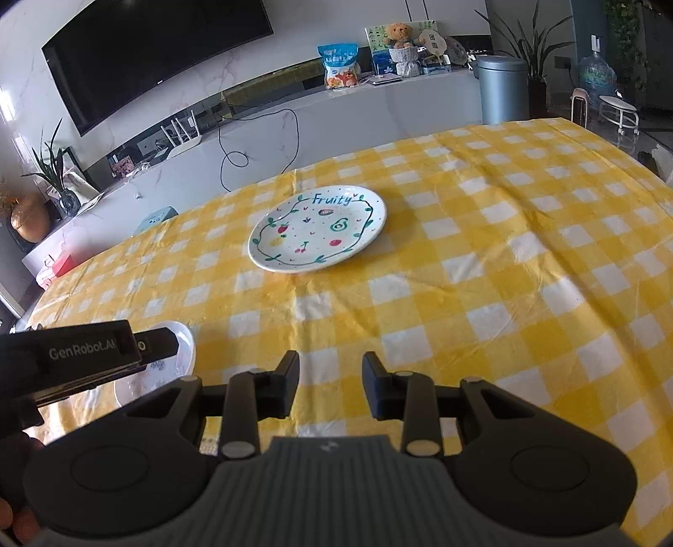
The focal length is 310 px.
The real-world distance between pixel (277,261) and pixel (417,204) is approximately 15.1 centimetres.
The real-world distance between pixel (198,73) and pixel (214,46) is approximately 19.9 centimetres.
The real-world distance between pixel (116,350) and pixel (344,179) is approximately 34.0 centimetres.
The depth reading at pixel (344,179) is 38.5 centimetres.
